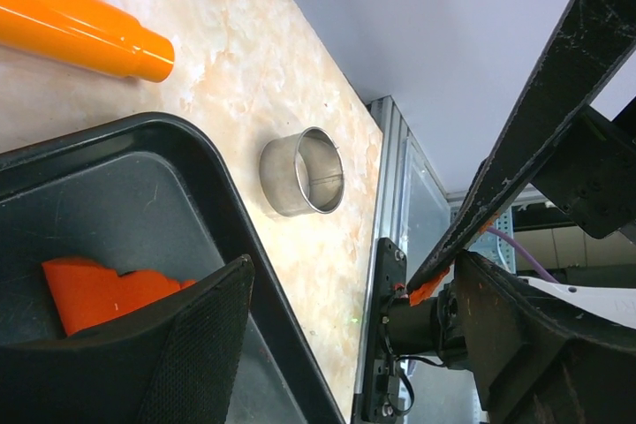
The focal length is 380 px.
Q: gripper to the black tray seen at (114, 194): go left or go right?
[1] left
[2] right
A: 1
Q: How far does the hand need to go straight ahead to be even with the black tray seen at (114, 194)?
[1] 0.009 metres
[2] 0.016 metres
[3] 0.048 metres
[4] 0.028 metres
A: 3
